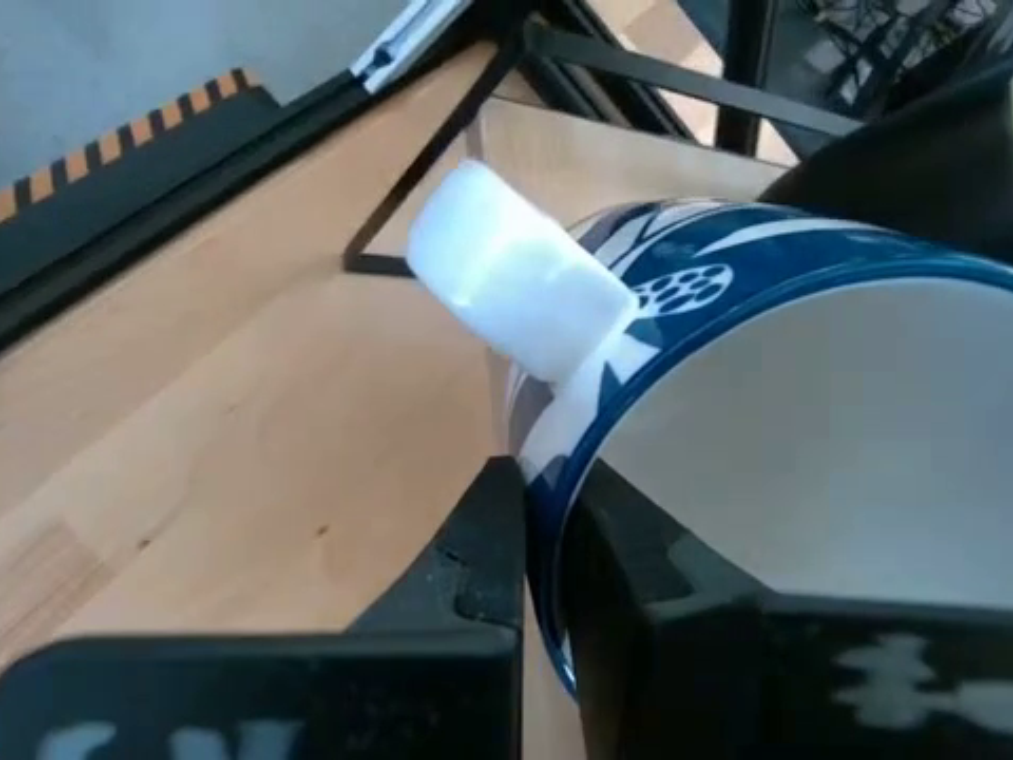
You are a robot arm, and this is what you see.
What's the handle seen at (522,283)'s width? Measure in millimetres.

18 millimetres

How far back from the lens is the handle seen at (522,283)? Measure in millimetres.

91 millimetres

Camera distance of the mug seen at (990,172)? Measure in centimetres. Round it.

16 centimetres

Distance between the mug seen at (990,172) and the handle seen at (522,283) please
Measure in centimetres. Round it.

14 centimetres

